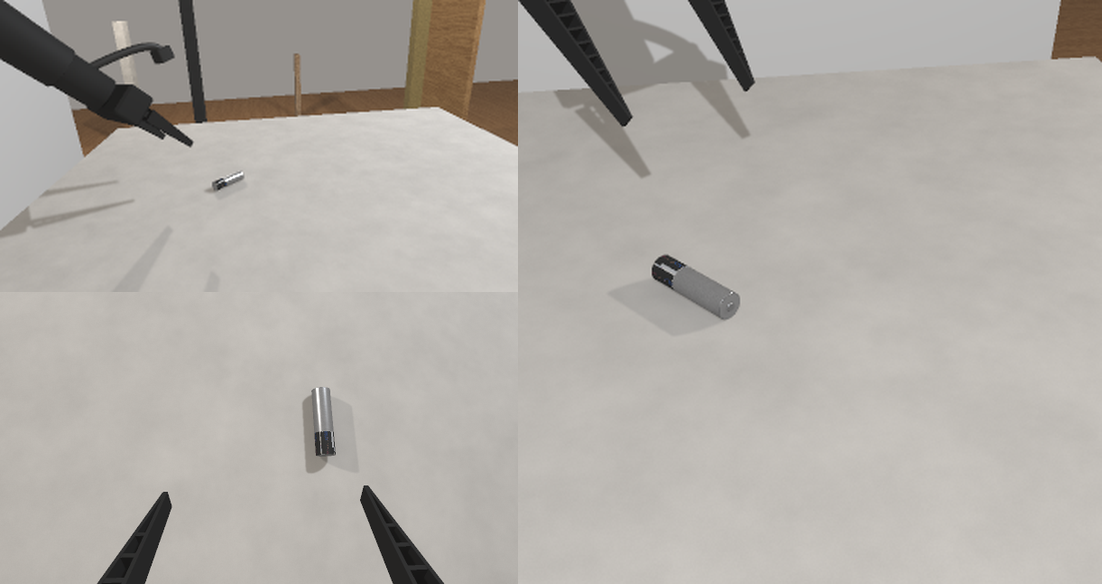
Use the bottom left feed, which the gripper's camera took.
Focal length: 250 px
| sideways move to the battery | Right 54 mm. |
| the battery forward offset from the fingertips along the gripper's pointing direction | 100 mm. |
